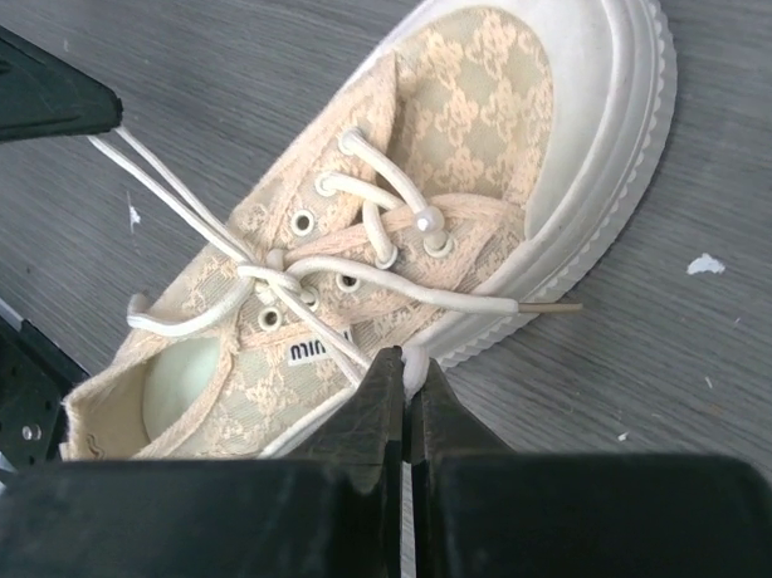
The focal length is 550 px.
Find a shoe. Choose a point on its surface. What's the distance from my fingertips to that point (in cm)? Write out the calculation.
Where the fingertips would meet: at (411, 369), depth ≈ 14.9 cm
Shoe: at (441, 205), depth ≈ 15.7 cm
Ahead = object depth − fingertip depth = 15.7 − 14.9 = 0.8 cm
Right of the fingertips ≈ 0.9 cm
Down from the fingertips ≈ -4.6 cm
Distance = √(ahead² + right² + down²) = √(0.8² + 0.9² + (-4.6)²) = 4.8 cm
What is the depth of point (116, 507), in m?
0.033
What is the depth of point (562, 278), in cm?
17.1
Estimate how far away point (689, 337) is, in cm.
17.5
